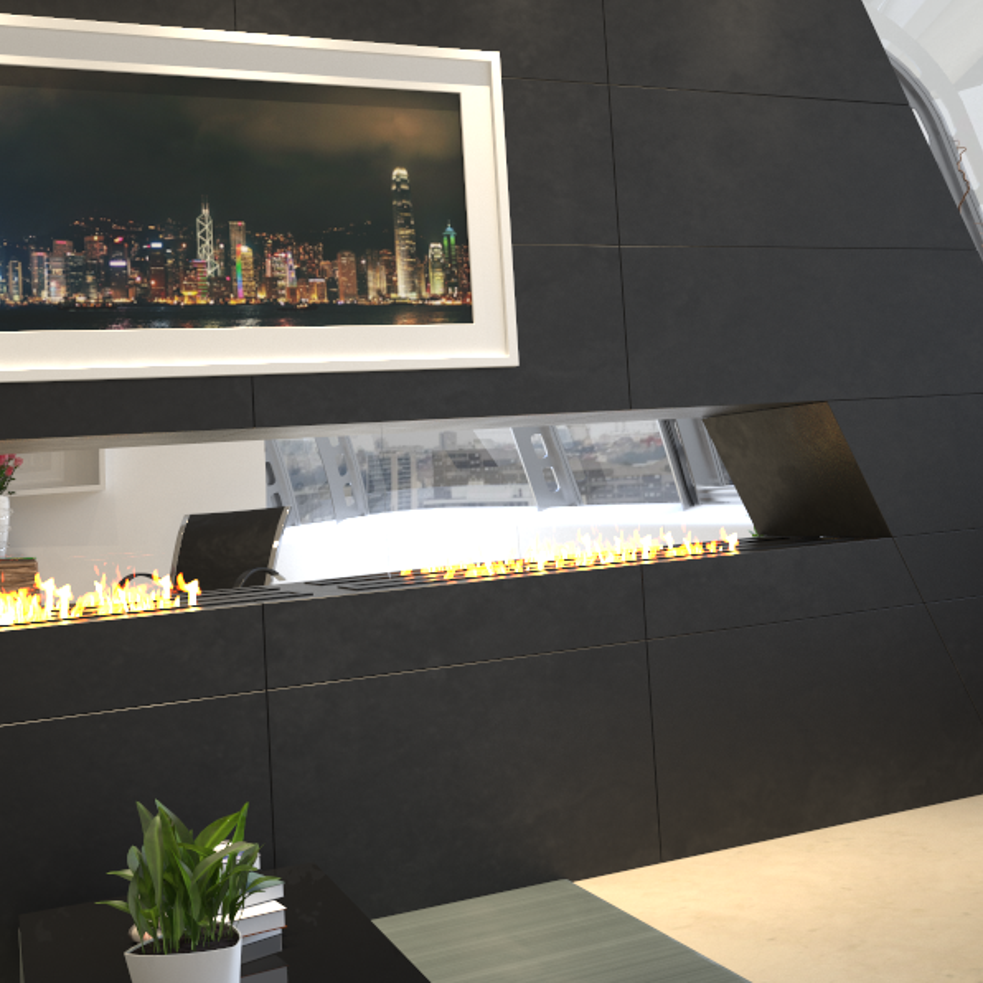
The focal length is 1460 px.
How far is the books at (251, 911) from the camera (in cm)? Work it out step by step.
Opposite edges: (131, 939), (283, 881)
Real span ≈ 30.1 cm
Apparent span = √((283 − 131)² + (939 − 881)²) = 163 px
Depth = focal length × real span ÷ apparent span = 1460 × 30.1 ÷ 163 = 269.6 cm
